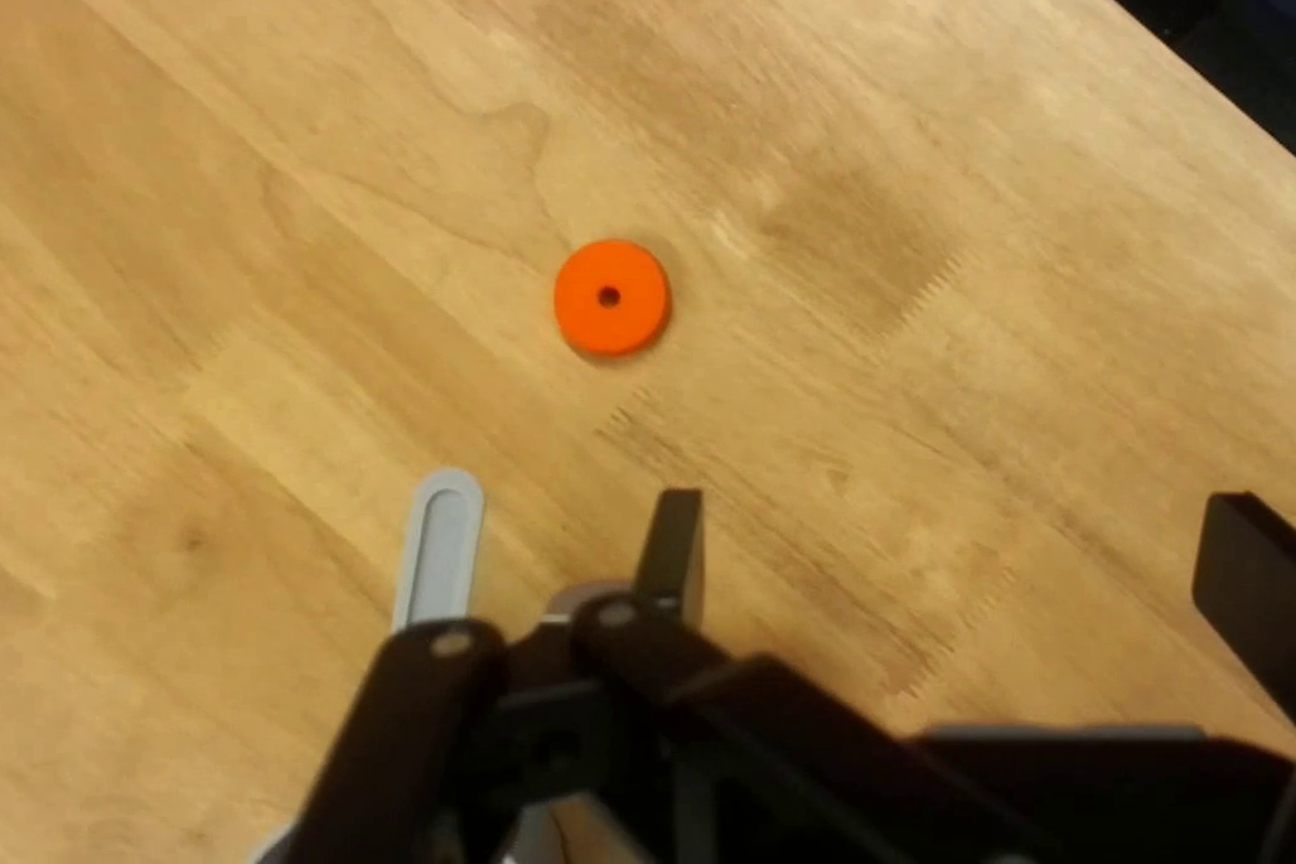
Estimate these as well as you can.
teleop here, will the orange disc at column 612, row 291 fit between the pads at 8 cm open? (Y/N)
Y
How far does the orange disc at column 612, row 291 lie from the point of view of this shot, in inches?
Roughly 11.8 in from the viewpoint.
